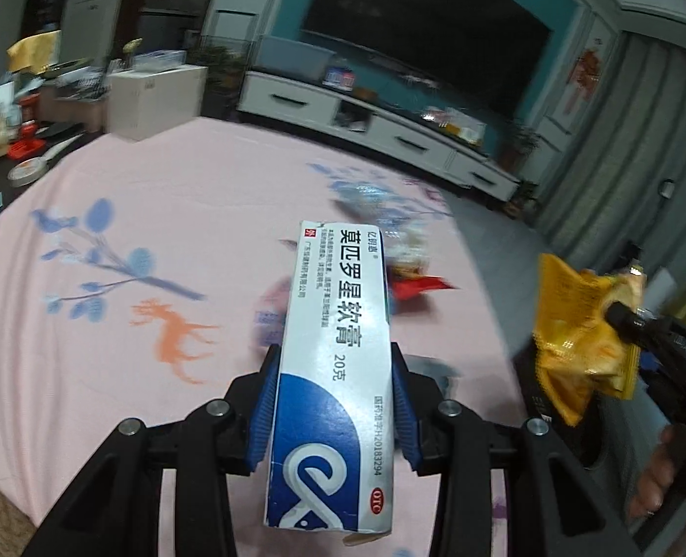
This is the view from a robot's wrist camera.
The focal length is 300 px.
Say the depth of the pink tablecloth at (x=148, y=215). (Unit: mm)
287 mm
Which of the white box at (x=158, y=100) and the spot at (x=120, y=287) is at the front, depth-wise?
The spot at (x=120, y=287)
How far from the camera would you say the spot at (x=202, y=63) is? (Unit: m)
1.473 m
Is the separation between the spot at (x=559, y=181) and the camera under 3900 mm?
Yep
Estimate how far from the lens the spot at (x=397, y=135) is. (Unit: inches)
70.8 in
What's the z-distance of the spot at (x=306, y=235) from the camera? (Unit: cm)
14.4 cm
